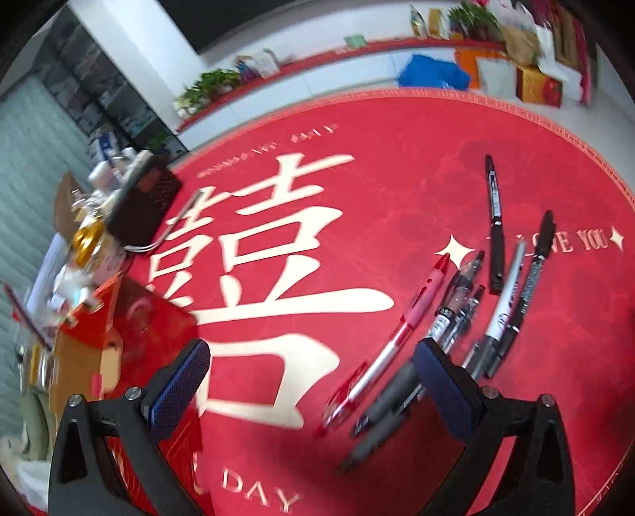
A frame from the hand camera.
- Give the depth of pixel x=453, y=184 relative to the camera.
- 6.8 inches
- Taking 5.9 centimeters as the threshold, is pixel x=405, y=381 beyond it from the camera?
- Yep
